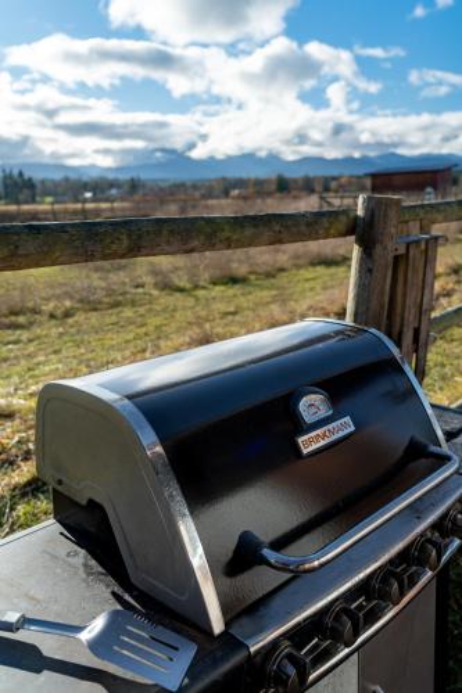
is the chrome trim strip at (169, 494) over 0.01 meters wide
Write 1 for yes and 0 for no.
1

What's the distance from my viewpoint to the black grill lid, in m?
1.57 meters.

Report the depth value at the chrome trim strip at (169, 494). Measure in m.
1.48 meters.

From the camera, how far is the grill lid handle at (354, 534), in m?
1.56 meters.

